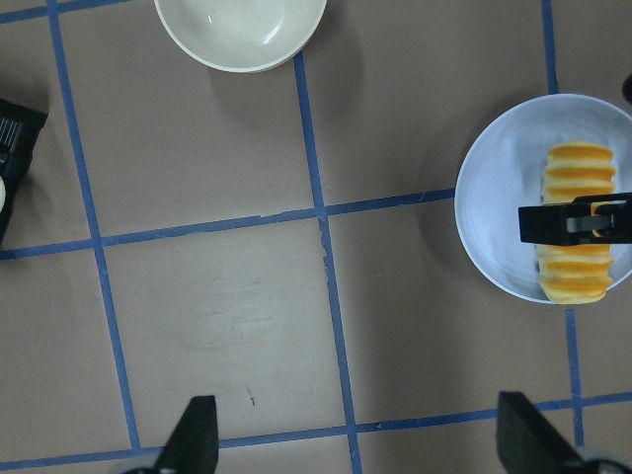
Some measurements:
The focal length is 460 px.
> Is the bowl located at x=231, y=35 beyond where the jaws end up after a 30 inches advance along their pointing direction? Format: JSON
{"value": false}
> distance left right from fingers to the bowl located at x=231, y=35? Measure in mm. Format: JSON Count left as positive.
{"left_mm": 99}
